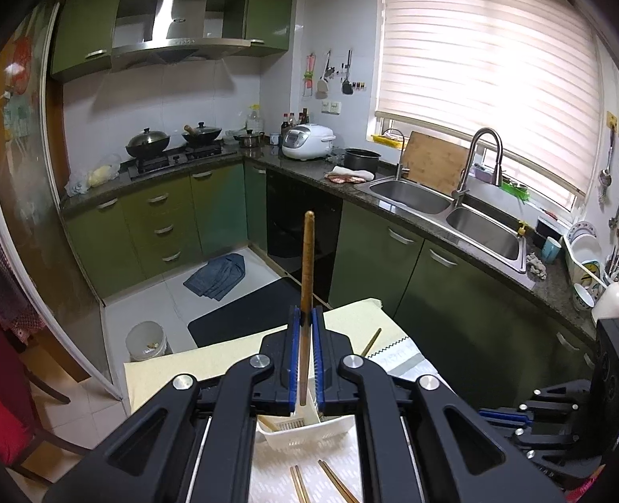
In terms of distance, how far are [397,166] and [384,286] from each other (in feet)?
2.201

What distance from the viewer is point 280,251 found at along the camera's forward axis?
1.669 metres

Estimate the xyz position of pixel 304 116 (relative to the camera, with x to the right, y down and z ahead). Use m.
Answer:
(-0.032, -1.019, 1.651)

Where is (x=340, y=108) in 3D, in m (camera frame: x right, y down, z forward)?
(0.223, -1.008, 1.510)

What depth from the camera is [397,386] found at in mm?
72

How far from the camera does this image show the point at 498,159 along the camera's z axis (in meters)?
0.710

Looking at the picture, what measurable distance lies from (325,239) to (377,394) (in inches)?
47.20

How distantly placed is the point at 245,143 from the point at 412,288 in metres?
1.598

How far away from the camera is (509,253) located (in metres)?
0.746

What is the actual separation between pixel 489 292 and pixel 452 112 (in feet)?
3.302

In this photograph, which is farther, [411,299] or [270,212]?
[270,212]

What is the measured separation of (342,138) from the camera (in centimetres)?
160.0

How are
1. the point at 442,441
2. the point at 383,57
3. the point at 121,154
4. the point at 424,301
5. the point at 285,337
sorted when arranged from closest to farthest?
the point at 442,441
the point at 285,337
the point at 424,301
the point at 383,57
the point at 121,154

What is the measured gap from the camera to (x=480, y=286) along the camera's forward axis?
0.693 m

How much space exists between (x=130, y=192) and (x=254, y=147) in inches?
39.56

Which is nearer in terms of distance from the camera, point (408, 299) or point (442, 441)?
point (442, 441)

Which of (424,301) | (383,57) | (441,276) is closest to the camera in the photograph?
(441,276)

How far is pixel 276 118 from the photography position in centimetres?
187.3

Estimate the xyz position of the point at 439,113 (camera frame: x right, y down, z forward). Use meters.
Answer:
(0.749, -0.789, 1.096)

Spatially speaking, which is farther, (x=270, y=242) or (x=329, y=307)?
(x=270, y=242)

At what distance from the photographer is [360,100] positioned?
1.374 meters

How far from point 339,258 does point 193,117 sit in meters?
1.643

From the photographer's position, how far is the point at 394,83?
1.205 meters
